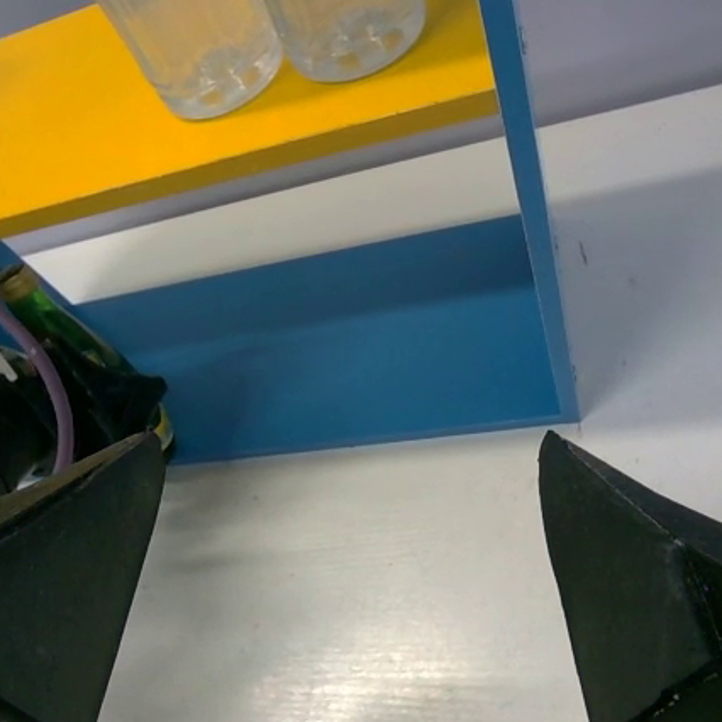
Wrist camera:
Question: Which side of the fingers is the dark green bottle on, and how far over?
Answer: left by 20.4 centimeters

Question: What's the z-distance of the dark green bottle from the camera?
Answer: 42.2 centimeters

